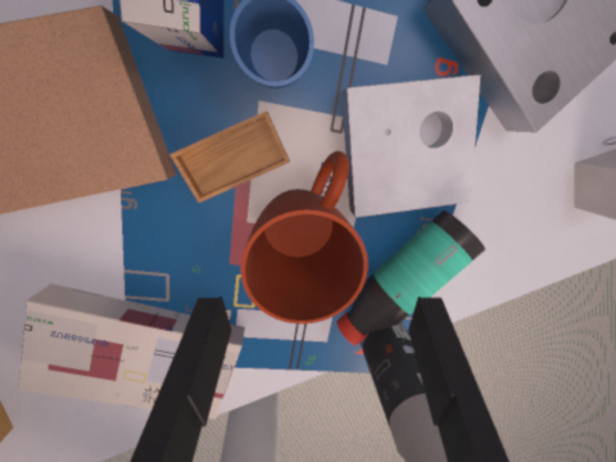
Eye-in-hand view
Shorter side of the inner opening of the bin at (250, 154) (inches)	1.4 inches
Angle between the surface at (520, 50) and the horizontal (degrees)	0°
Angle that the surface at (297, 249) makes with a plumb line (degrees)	89°
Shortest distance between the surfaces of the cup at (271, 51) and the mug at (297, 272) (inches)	2.0 inches
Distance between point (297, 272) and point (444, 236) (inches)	5.1 inches
